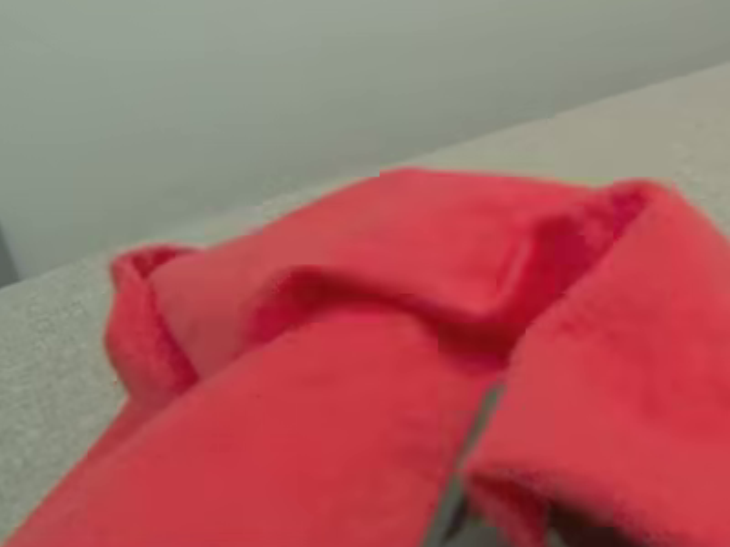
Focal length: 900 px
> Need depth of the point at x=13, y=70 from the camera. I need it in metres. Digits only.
0.564
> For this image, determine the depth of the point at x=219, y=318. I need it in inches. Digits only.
5.3
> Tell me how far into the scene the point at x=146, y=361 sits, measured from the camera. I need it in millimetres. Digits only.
145
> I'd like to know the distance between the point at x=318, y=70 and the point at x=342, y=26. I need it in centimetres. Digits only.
3.4
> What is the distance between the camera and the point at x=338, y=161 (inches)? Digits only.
27.9
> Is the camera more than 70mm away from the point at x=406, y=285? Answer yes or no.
yes
